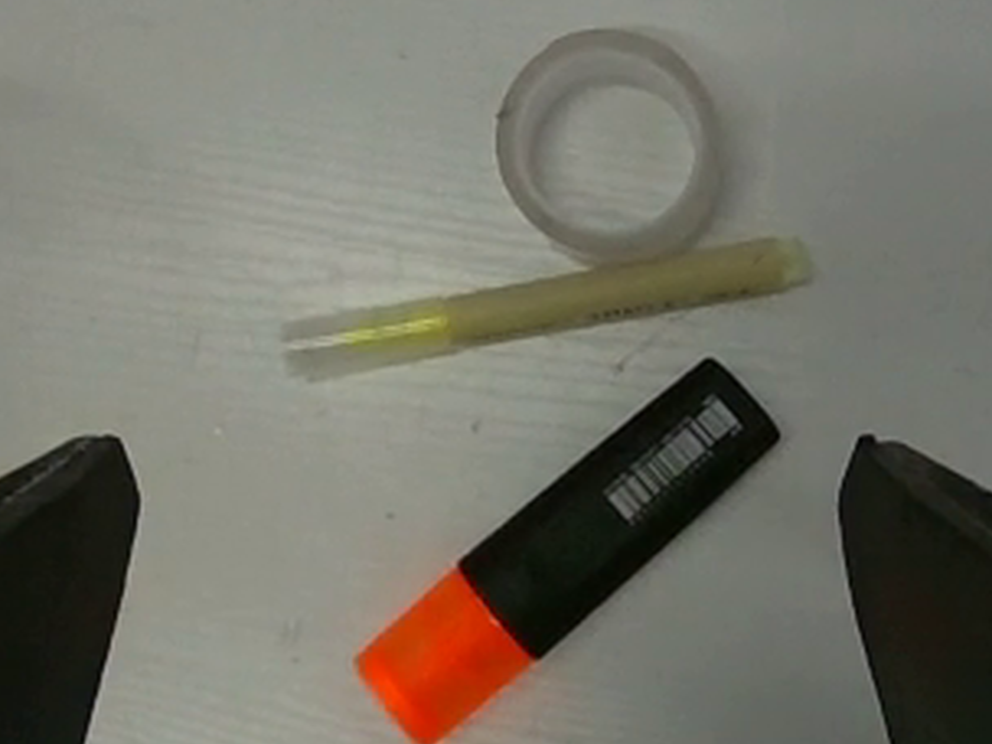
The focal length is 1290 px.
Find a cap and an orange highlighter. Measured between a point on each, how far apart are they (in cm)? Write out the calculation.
Cap: pixel (442, 660), depth ≈ 27.8 cm
Orange highlighter: pixel (530, 585), depth ≈ 27.7 cm
Gap across the image ≈ 2.5 cm
Depth gap = 27.8 - 27.7 = 0.1 cm
Distance = √(gap across the image² + depth gap²) = √(2.5² + 0.1²) = 2.5 cm
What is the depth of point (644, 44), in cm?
29.1
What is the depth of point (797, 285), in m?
0.290
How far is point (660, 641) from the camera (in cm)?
28.6
